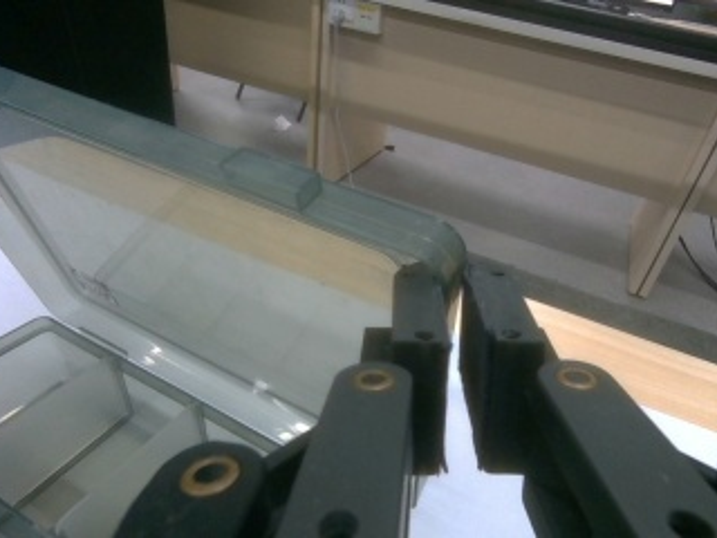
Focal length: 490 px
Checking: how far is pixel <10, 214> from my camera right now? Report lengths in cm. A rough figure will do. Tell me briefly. Along the camera's viewing axis, pixel <10, 214> is 22 centimetres out.
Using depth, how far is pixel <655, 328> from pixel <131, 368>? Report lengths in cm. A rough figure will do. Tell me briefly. Going straight from pixel <655, 328> to pixel <131, 368> covers 158 centimetres.
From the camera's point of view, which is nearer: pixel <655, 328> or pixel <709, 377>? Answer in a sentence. When pixel <655, 328> and pixel <709, 377> are compared by distance to the camera, the closer is pixel <709, 377>.
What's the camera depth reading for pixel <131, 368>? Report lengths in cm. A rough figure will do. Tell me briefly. Pixel <131, 368> appears at a camera distance of 23 centimetres.
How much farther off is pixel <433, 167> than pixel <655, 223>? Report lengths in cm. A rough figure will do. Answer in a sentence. The additional distance from the camera to pixel <433, 167>, beyond pixel <655, 223>, is 74 centimetres.
